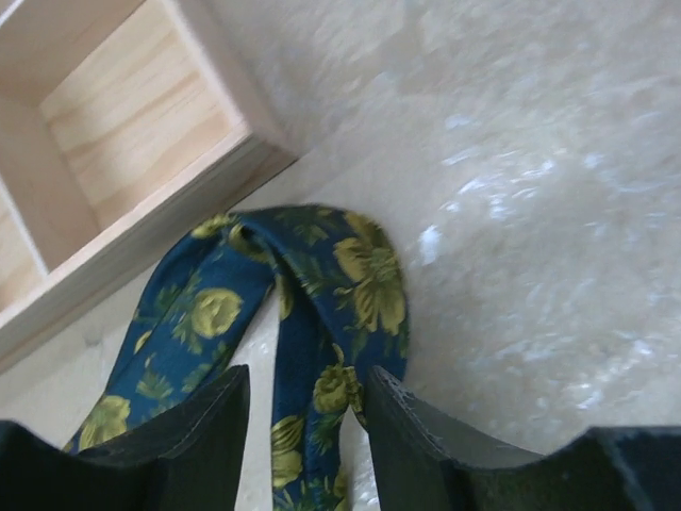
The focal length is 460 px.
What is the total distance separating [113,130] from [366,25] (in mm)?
138

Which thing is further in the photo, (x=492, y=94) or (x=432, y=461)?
(x=492, y=94)

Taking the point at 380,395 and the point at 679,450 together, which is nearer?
the point at 679,450

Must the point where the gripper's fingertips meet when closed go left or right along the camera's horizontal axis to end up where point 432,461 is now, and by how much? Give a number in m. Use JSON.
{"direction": "right", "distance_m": 0.025}

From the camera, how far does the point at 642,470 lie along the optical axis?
0.107 feet

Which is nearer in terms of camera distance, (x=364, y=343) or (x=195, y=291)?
(x=364, y=343)

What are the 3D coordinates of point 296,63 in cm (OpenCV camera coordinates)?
(-2.1, -8.8, 21.1)

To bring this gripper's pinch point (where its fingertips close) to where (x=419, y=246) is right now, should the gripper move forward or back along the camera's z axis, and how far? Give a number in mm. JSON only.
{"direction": "forward", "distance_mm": 54}

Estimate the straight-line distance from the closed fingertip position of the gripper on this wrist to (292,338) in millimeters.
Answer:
33

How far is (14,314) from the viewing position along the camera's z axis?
0.643ft

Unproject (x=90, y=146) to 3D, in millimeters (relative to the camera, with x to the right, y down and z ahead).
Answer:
(-133, -58, 237)

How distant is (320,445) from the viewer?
0.621 feet

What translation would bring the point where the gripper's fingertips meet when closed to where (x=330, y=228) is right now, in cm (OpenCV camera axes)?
(0.7, -4.9, 4.0)

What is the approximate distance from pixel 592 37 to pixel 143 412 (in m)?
0.25

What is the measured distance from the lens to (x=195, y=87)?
220 mm

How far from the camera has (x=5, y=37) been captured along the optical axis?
0.657ft

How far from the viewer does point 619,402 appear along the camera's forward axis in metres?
0.18

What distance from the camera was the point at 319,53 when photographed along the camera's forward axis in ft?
0.68

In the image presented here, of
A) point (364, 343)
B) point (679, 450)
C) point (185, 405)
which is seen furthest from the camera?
point (364, 343)

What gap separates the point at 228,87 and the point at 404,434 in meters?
0.14

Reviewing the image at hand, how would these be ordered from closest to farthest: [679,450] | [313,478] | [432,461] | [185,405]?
[679,450] → [432,461] → [185,405] → [313,478]

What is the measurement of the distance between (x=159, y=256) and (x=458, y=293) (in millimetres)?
145

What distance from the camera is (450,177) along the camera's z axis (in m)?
0.20

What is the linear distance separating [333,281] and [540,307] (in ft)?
0.28

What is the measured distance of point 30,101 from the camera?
23.7 cm

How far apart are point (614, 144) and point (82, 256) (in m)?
0.21

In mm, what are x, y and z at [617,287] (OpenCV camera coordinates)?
(105, 12, 182)
